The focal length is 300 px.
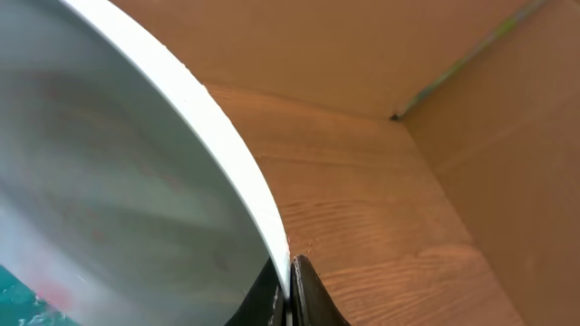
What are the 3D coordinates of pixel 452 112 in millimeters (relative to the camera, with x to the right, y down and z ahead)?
(438, -130, 775)

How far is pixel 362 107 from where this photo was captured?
2.546 feet

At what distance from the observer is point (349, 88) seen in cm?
69.5

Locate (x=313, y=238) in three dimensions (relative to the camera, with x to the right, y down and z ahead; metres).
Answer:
(0.040, 0.121, 0.461)

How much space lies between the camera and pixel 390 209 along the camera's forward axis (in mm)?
615

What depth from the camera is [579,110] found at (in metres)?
0.582

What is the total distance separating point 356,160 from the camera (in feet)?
2.163

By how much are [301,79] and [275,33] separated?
131 mm

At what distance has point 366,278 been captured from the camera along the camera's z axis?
1.544ft

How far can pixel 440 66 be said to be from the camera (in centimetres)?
74.1

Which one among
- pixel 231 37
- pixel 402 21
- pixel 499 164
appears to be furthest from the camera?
pixel 499 164

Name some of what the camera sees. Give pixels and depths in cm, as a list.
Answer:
- cardboard wall (362,45): 60.0 cm

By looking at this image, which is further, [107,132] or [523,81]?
[523,81]

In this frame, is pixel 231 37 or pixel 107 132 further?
pixel 231 37

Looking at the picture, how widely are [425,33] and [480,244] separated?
20.23 inches

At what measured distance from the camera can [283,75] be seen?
0.595m

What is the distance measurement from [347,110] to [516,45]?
1.325 feet

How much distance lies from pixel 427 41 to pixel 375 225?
42.5cm
